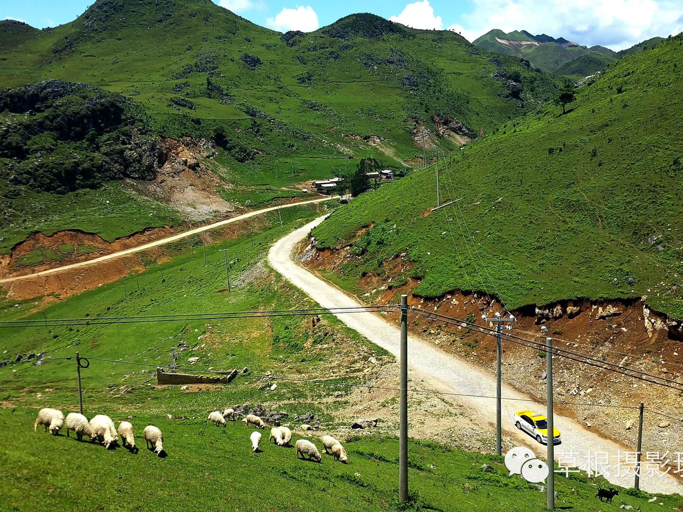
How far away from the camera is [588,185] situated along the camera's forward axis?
53104mm

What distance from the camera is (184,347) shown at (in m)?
50.4

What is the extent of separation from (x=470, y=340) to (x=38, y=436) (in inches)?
1350

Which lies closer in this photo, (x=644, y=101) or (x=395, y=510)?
(x=395, y=510)

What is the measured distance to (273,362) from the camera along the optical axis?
1760 inches

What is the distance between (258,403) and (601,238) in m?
35.6

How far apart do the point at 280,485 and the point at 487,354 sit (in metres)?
26.3

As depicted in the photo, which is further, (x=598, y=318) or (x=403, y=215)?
(x=403, y=215)

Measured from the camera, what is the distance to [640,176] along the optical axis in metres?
50.0

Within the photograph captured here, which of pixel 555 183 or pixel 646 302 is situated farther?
pixel 555 183

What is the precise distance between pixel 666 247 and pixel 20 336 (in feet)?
270

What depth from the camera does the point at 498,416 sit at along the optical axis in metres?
28.8

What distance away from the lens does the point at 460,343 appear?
1666 inches

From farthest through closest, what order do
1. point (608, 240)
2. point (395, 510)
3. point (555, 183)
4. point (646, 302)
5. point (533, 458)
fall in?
point (555, 183) → point (608, 240) → point (646, 302) → point (533, 458) → point (395, 510)

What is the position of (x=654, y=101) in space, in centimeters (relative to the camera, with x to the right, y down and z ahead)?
(3919, -1942, 6030)

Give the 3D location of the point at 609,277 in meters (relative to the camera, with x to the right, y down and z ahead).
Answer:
(22.79, 1.80, 40.73)

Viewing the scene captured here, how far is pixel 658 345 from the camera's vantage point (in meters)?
35.1

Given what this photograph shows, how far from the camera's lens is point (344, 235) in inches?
2706

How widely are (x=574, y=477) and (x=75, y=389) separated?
42562mm

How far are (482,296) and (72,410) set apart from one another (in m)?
37.5

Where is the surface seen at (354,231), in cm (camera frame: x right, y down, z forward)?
(185, -375, 6842)

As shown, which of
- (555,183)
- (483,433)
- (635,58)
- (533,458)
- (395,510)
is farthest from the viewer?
(635,58)

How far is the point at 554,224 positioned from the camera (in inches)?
1974
